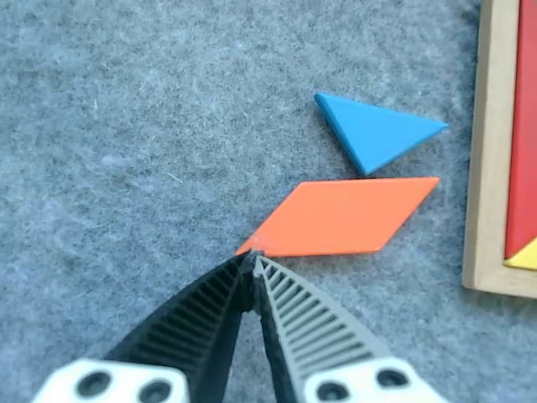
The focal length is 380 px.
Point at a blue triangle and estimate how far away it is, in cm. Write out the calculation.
Pixel: (374, 131)
Edges: (364, 174), (381, 107)
Apparent size = √((381 - 364)² + (174 - 107)²) = 69 px
Actual size ≈ 2.4 cm
Depth = focal length · actual size / apparent size = 380 · 2.4 / 69 = 13.2 cm
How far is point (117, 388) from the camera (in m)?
0.070
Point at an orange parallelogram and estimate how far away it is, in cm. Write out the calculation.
Pixel: (340, 218)
Edges: (335, 180), (338, 254)
Apparent size = √((338 - 335)² + (254 - 180)²) = 74 px
Actual size ≈ 2.5 cm
Depth = focal length · actual size / apparent size = 380 · 2.5 / 74 = 12.8 cm
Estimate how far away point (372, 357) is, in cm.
8.1
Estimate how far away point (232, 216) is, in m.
0.136
